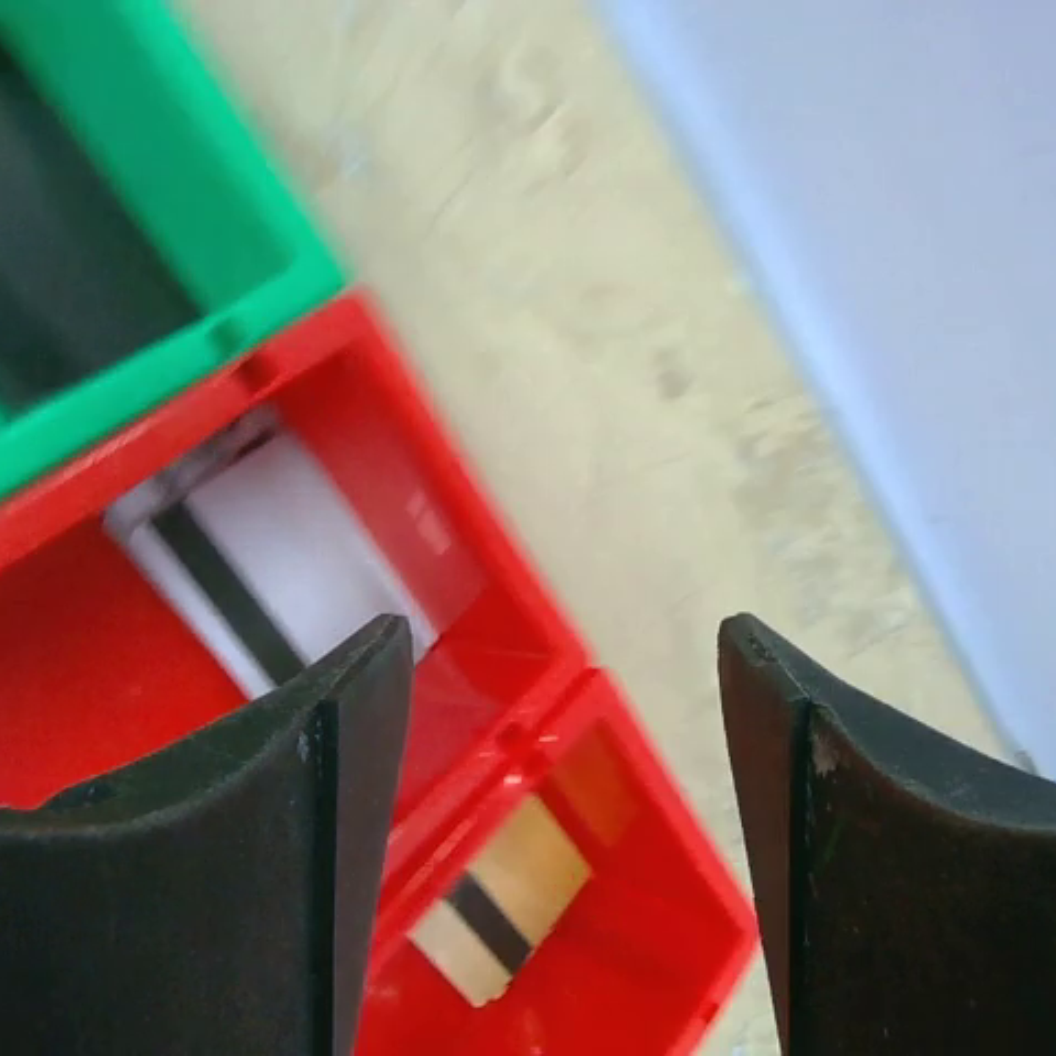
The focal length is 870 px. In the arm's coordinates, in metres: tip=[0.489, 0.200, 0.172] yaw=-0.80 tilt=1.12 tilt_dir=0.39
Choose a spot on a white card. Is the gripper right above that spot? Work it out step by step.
White card: at (282, 562)
Going straight down, the gripper lands at: (283, 629)
Offset right in the image ≈ -0.001 m
Offset up in the image ≈ 0.020 m
Image right, in the arm's axes = (cos(yaw), sin(yaw)) = (cos(-0.80), sin(-0.80)) = (0.697, -0.717)
Image up, in the arm's axes = (-sin(yaw), cos(yaw)) = (0.717, 0.697)
Move = offset right × image right + offset up × image up = -0.001 × (0.697, -0.717) + 0.020 × (0.717, 0.697) = (0.014, 0.015) m
New position = tip + move = (0.489, 0.200) + (0.014, 0.015) = (0.503, 0.215) m
Distance to move = √(0.014² + 0.015²) = 0.021 m
Lined up (within 0.02 m)? 0.021 ≥ 0.02, so no
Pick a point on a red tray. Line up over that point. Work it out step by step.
Red tray: at (7, 727)
Going straight down, the gripper lands at: (283, 629)
Offset right in the image ≈ -0.070 m
Offset up in the image ≈ -0.026 m
Image right, in the arm's axes = (cos(yaw), sin(yaw)) = (cos(-0.80), sin(-0.80)) = (0.697, -0.717)
Image up, in the arm's axes = (-sin(yaw), cos(yaw)) = (0.717, 0.697)
Move = offset right × image right + offset up × image up = -0.070 × (0.697, -0.717) + (-0.026) × (0.717, 0.697) = (-0.067, 0.032) m
New position = tip + move = (0.489, 0.200) + (-0.067, 0.032) = (0.422, 0.232) m
Distance to move = √((-0.067)² + 0.032²) = 0.074 m
Lined up before moving (within 0.02 m)? 0.074 ≥ 0.02, so no
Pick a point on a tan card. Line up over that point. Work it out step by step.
Tan card: at (507, 887)
Going straight down, the gripper lands at: (283, 629)
Offset right in the image ≈ 0.086 m
Offset up in the image ≈ -0.093 m
Image right, in the arm's axes = (cos(yaw), sin(yaw)) = (cos(-0.80), sin(-0.80)) = (0.697, -0.717)
Image up, in the arm's axes = (-sin(yaw), cos(yaw)) = (0.717, 0.697)
Move = offset right × image right + offset up × image up = 0.086 × (0.697, -0.717) + (-0.093) × (0.717, 0.697) = (-0.007, -0.126) m
New position = tip + move = (0.489, 0.200) + (-0.007, -0.126) = (0.482, 0.074) m
Distance to move = √((-0.007)² + (-0.126)²) = 0.126 m
Lined up before moving (within 0.02 m)? 0.126 ≥ 0.02, so no
